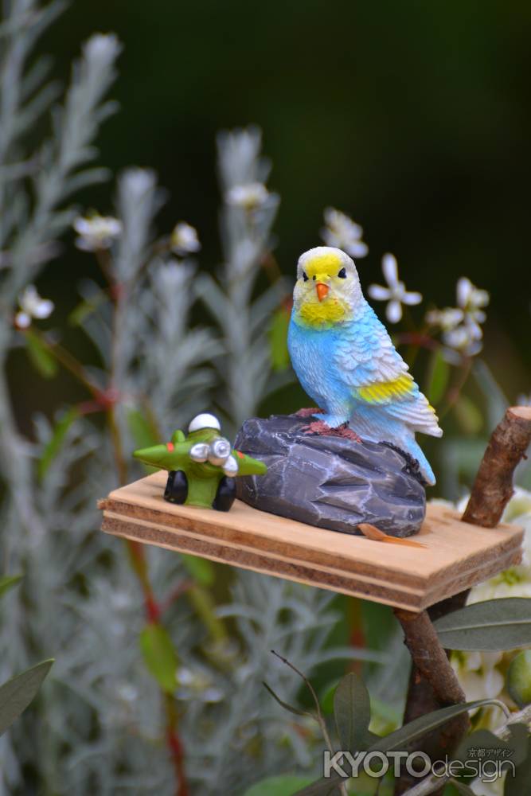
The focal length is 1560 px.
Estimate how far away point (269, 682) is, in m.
0.623
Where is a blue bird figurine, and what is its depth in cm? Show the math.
Position in the image: (352, 360)
Edges: (299, 258), (428, 482)
Size in the image = sqrt((428 - 299)^2 + (482 - 258)^2) = 258 px
True size: about 7.6 cm
Depth = focal length * true size / size in the image = 1560 * 7.6 / 258 = 46.0 cm
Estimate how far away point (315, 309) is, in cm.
45.9
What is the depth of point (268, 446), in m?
0.452
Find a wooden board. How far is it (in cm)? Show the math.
Position in the image: (319, 548)
Edges: (106, 519), (513, 563)
Size in the image = sqrt((513 - 106)^2 + (563 - 519)^2) = 409 px
True size: about 11.0 cm
Depth = focal length * true size / size in the image = 1560 * 11.0 / 409 = 42.0 cm
